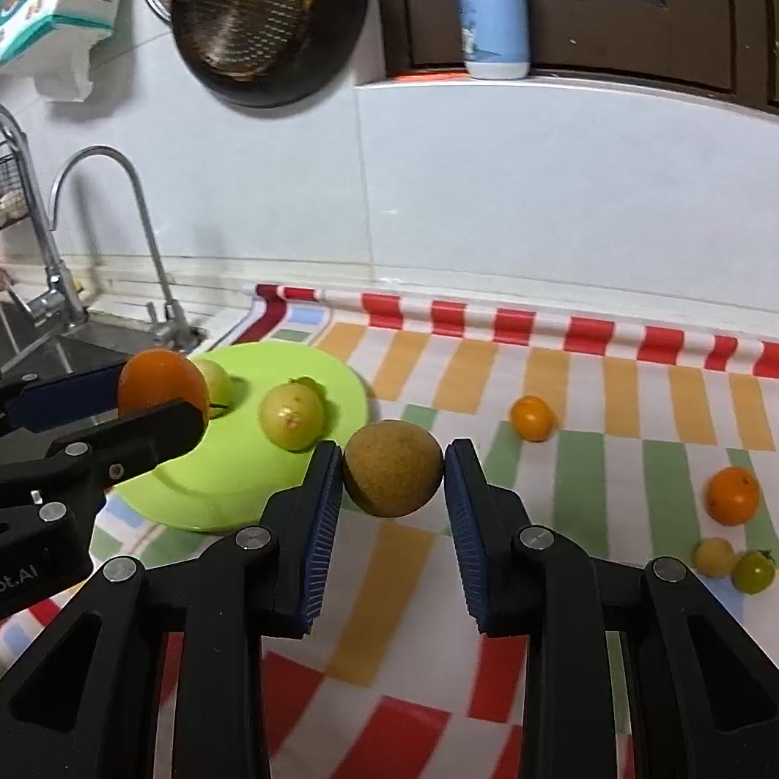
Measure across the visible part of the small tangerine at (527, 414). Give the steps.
True span: about 3.8 cm
Edge pixels: (514, 401), (550, 437)
Span in the image = sqrt((550 - 514)^2 + (437 - 401)^2) = 51 px
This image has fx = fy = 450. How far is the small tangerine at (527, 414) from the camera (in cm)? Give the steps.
Distance = focal length * true span / span in the image = 450 * 3.8 / 51 = 33.5 cm
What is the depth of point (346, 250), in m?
0.47
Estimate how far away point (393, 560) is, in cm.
24.6
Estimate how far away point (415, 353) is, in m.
0.43
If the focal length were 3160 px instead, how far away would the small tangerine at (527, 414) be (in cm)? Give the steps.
Distance = focal length * true span / span in the image = 3160 * 3.8 / 51 = 235.5 cm
